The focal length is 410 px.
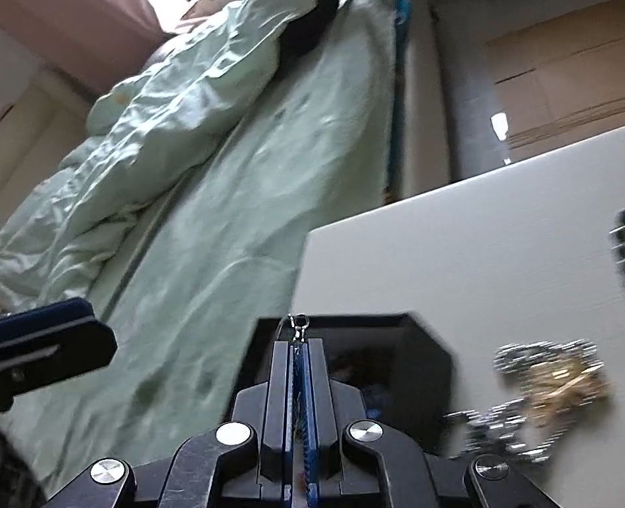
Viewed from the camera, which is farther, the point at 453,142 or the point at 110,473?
the point at 453,142

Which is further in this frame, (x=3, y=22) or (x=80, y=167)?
(x=3, y=22)

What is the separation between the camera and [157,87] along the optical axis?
109.3cm

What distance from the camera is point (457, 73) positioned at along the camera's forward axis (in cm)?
108.9

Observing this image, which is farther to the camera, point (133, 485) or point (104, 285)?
point (104, 285)

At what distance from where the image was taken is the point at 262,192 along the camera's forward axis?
1.523 ft

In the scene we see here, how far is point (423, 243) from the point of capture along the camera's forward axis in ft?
0.87

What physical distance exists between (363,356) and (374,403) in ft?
0.13

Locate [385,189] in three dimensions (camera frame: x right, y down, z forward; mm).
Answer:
(91, -80, 499)

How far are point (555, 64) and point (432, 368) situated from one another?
1031mm

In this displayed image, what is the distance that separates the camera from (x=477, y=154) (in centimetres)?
88.5

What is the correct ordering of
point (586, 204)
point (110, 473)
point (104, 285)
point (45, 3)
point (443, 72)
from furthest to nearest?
point (45, 3)
point (443, 72)
point (104, 285)
point (586, 204)
point (110, 473)

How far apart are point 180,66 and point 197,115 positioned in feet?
1.82

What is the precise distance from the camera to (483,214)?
24.5cm

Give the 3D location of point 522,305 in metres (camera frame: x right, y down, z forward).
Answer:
(0.113, 0.028, 0.196)

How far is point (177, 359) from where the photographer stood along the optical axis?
381 millimetres

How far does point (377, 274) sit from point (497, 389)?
120 millimetres

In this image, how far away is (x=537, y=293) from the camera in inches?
7.61

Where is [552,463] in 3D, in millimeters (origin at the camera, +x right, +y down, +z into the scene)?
(109, 94, 141)

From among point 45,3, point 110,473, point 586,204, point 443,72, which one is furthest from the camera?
point 45,3

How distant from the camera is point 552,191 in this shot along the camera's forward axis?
0.707 ft

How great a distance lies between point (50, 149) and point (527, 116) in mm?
2325

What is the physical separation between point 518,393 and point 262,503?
0.508 feet
